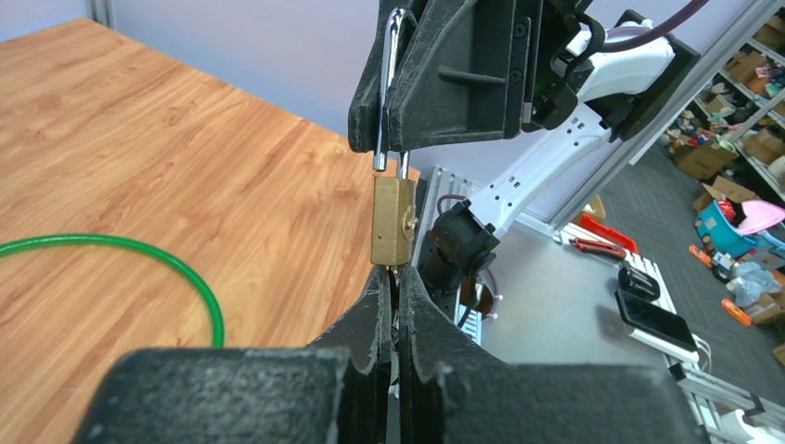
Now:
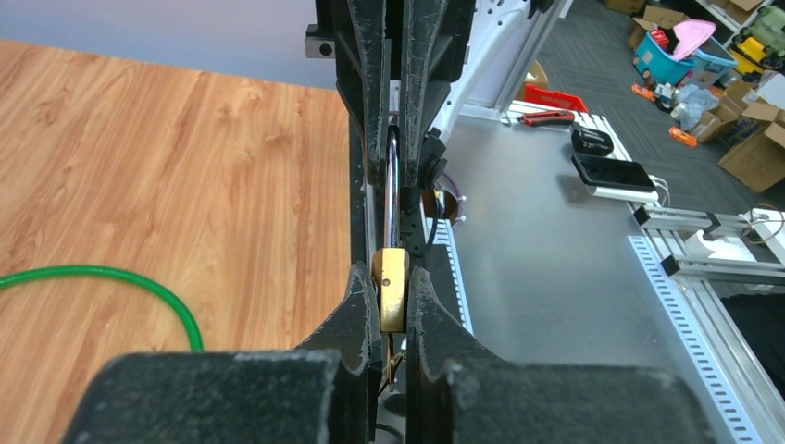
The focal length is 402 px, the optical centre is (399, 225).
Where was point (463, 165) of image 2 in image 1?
[507, 267]
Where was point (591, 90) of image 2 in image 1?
[647, 238]
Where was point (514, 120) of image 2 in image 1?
[566, 241]
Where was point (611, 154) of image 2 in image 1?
[656, 302]
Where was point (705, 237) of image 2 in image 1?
[745, 419]
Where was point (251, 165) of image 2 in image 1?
[317, 207]
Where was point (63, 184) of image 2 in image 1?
[161, 174]
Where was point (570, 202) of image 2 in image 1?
[604, 334]
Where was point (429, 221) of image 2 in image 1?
[463, 308]
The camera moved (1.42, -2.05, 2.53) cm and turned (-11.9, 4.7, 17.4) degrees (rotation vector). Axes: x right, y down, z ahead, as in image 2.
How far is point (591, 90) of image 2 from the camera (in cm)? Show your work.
In image 1: (647, 238)
Lens distortion: small
Without the rotation = (647, 238) rotated by (11.9, -4.7, -17.4) degrees = (591, 87)
Shift in y = 87 - 90 = -3 px, too small to triangulate
Estimated depth ~ 292.3 cm
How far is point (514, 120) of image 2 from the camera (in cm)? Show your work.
In image 1: (566, 241)
Lens distortion: small
Without the rotation = (566, 241) rotated by (11.9, -4.7, -17.4) degrees = (517, 113)
Shift in y = 113 - 120 = -7 px, too small to triangulate
Estimated depth ~ 83.5 cm
